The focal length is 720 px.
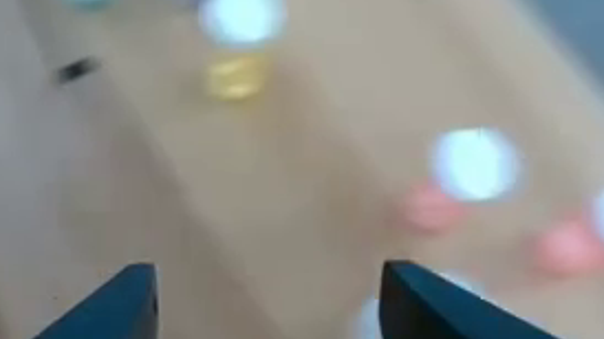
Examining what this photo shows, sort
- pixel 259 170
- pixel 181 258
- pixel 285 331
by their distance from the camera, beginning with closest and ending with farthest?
1. pixel 285 331
2. pixel 259 170
3. pixel 181 258

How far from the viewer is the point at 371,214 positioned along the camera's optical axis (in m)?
0.323

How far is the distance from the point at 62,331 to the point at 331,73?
27.7 cm

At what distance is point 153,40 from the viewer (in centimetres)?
33.2

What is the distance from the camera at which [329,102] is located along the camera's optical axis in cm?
33.8

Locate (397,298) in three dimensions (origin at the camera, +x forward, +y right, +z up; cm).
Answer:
(10.0, 1.3, -1.8)

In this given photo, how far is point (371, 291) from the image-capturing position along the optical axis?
310mm

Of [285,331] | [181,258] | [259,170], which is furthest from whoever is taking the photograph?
[181,258]

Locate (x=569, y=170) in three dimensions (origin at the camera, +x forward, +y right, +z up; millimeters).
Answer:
(345, 121, -1)

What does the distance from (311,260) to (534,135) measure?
123 mm

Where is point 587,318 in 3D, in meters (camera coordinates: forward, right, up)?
(0.321, 0.120, -0.064)

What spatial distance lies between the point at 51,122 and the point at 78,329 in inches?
16.25

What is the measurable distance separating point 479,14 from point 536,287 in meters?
0.137

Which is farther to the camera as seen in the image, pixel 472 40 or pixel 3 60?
pixel 3 60

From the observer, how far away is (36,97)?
466mm

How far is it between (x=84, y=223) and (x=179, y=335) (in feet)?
0.308

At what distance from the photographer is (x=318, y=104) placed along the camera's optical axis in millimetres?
337

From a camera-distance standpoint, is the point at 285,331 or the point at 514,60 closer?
the point at 285,331

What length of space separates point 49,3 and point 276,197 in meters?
0.274

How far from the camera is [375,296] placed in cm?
31.0

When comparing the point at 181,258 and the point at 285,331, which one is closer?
the point at 285,331

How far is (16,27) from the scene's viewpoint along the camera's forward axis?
480 millimetres

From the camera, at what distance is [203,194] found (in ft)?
1.020
